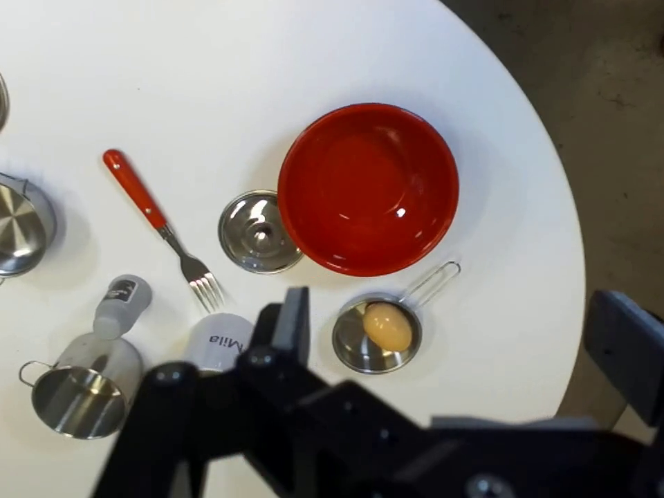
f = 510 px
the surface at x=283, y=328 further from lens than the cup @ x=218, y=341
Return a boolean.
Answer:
false
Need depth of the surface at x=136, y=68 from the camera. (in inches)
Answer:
18.2
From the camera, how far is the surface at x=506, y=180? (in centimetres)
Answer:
50.2
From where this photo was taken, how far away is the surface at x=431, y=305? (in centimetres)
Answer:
56.1
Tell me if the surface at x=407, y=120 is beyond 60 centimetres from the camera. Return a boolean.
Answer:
false
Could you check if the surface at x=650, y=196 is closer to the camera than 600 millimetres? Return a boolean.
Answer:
false
